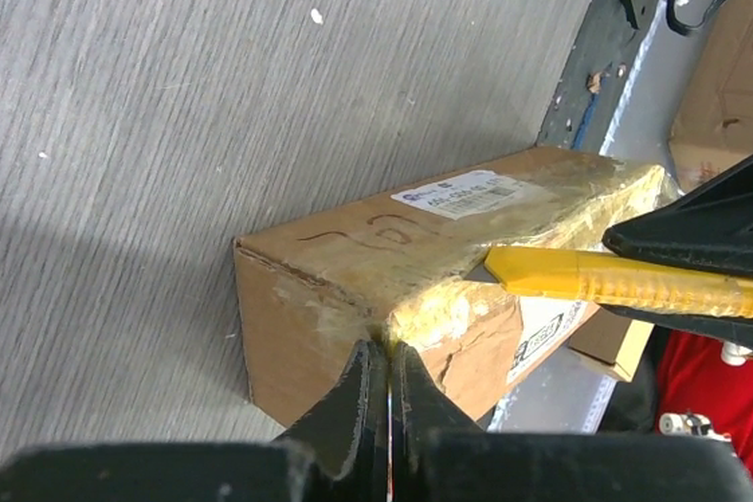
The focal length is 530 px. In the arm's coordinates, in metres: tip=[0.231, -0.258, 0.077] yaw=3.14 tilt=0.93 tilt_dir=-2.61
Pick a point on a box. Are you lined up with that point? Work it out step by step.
Box: pixel (318, 287)
Going straight down, the gripper lands at: (251, 288)
Offset right in the picture ≈ -0.006 m, ignoring height (the point only appears right of the landing spot because of the viewpoint)
Offset up in the picture ≈ 0.017 m
Picture right, in the arm's axes = (cos(yaw), sin(yaw)) = (cos(3.14), sin(3.14)) = (-1.000, 0.002)
Picture up, in the arm's axes = (-sin(yaw), cos(yaw)) = (-0.002, -1.000)
Move = offset right × picture right + offset up × picture up = -0.006 × (-1.000, 0.002) + 0.017 × (-0.002, -1.000) = (0.006, -0.017) m
Target = tip + move = (0.231, -0.258) + (0.006, -0.017) = (0.237, -0.275) m
Length of the move = √(0.006² + (-0.017)²) = 0.018 m
Lined up (within 0.02 m)? 0.018 < 0.02, so yes
